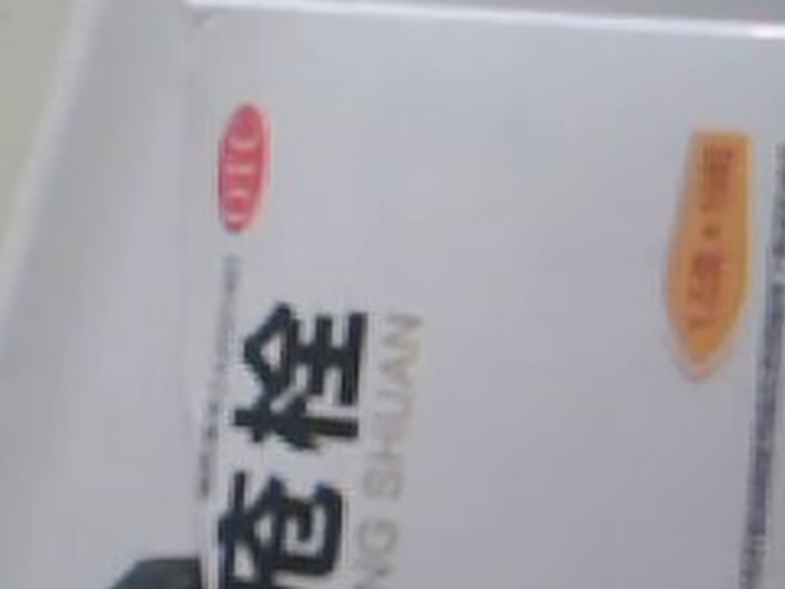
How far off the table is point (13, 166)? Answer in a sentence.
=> It's 0.0 centimeters up.
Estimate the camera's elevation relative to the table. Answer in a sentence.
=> It's 19.2 centimeters up.
